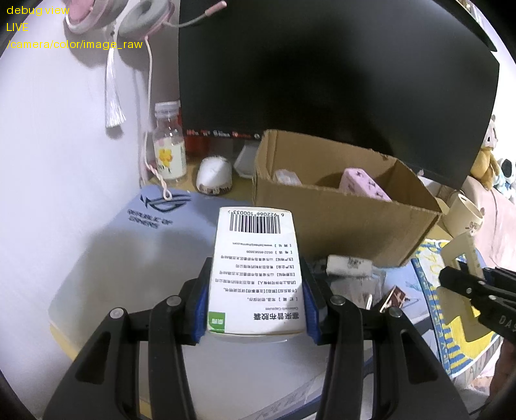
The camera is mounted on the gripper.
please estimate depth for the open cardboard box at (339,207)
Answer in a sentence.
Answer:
The camera sees the open cardboard box at (339,207) at a depth of 17 cm.
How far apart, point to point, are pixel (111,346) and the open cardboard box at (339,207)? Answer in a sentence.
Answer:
The distance of pixel (111,346) from the open cardboard box at (339,207) is about 18 cm.
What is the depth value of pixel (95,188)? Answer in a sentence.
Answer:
Pixel (95,188) lies at roughly 24 cm from the camera.
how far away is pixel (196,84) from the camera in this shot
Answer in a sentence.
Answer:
Relative to the camera, pixel (196,84) sits at a depth of 24 cm.
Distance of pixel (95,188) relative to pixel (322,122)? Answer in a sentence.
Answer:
The distance from pixel (322,122) to pixel (95,188) is 37 cm.
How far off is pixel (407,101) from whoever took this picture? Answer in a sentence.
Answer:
Relative to the camera, pixel (407,101) sits at a depth of 21 cm.
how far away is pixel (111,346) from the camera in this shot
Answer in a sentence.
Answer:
By my estimate, pixel (111,346) is 4 cm from the camera.
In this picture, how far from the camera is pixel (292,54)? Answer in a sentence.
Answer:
In camera coordinates, pixel (292,54) has a depth of 20 cm.
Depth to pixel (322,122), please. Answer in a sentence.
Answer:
Looking through the camera, pixel (322,122) is about 27 cm away.
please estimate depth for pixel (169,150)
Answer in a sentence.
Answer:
Along the camera's viewing axis, pixel (169,150) is 29 cm out.
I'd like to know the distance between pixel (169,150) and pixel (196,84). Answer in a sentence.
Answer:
Going straight from pixel (169,150) to pixel (196,84) covers 12 cm.
